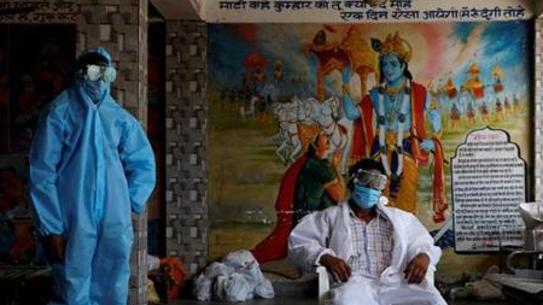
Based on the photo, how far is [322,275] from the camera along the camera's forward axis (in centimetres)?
443

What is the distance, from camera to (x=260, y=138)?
10963 mm

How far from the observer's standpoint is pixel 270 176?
10.9 m

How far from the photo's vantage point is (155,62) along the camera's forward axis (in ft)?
36.0

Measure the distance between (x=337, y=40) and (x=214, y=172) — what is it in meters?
2.28

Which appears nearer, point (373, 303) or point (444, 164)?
point (373, 303)

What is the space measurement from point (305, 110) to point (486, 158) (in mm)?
2356

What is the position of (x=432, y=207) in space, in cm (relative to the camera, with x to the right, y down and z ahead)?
(202, 70, 1084)

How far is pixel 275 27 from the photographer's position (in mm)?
10988

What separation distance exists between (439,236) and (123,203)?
6.87 m

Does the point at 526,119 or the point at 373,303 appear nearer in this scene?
the point at 373,303

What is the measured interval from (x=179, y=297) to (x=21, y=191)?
2.34 m

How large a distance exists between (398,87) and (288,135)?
151 cm

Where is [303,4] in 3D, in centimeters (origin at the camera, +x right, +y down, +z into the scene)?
(40, -187, 1096)

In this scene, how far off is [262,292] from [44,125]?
5990mm

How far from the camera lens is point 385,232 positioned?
4.65m

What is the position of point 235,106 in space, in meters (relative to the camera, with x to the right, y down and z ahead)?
(-0.45, -0.58, 10.98)

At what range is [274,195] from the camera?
10914 millimetres

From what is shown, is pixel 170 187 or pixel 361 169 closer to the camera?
pixel 361 169

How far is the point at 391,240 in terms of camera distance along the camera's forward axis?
181 inches

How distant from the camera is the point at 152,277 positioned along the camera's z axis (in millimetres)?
10062
